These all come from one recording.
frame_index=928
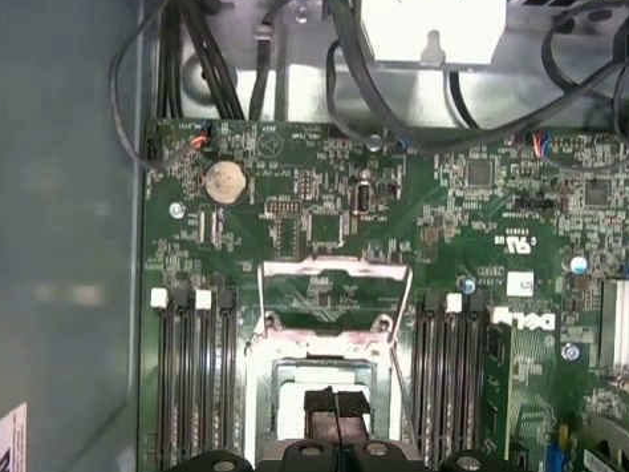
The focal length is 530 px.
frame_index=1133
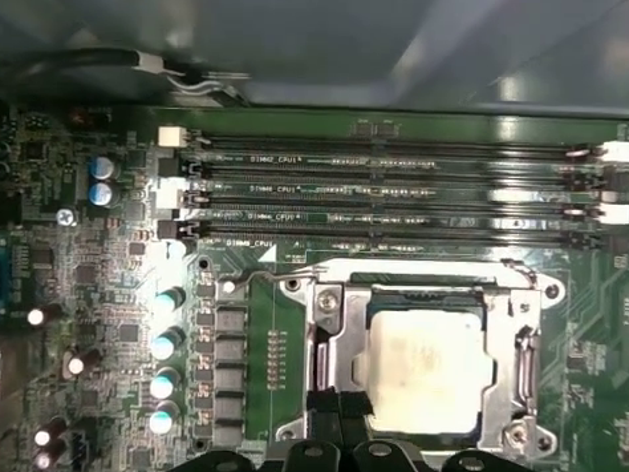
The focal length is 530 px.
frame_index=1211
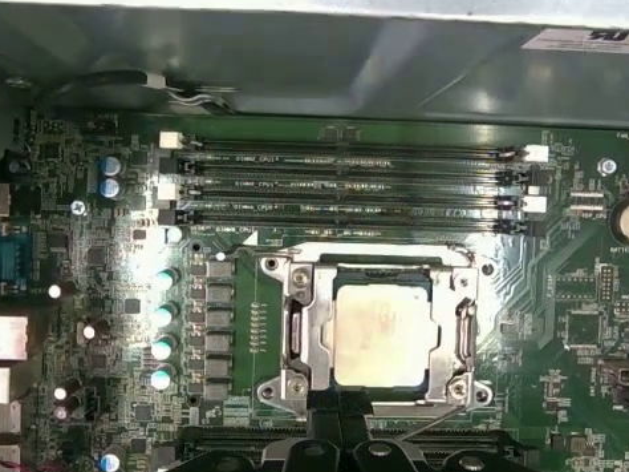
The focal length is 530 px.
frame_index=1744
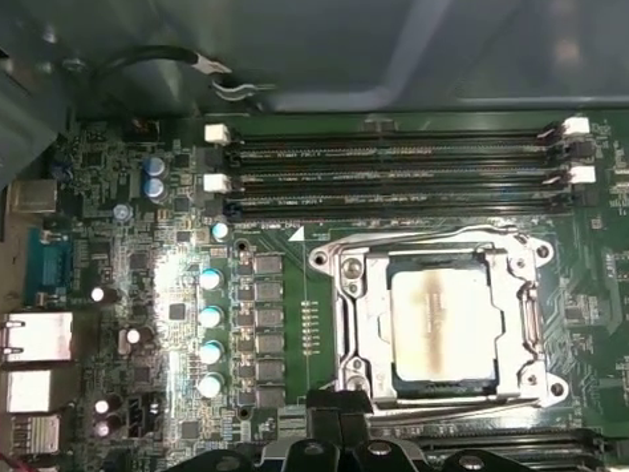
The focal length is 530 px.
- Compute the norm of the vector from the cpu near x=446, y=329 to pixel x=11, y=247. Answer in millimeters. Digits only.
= 171
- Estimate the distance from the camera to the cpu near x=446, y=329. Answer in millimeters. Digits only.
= 213
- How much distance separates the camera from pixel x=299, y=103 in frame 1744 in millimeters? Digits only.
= 226
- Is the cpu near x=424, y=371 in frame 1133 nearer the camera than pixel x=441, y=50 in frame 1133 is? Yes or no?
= No.
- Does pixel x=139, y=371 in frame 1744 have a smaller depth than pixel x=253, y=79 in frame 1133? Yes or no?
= No.
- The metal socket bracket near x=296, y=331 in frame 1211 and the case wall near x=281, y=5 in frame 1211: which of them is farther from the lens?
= metal socket bracket
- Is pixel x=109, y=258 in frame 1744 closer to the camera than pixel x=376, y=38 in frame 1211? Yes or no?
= No.
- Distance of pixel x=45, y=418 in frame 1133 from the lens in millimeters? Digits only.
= 194
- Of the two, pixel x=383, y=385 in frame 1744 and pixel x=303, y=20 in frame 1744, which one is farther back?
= pixel x=383, y=385 in frame 1744
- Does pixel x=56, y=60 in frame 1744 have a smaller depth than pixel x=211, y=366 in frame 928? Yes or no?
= Yes.
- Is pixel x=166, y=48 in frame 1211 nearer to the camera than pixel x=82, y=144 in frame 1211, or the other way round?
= pixel x=166, y=48 in frame 1211
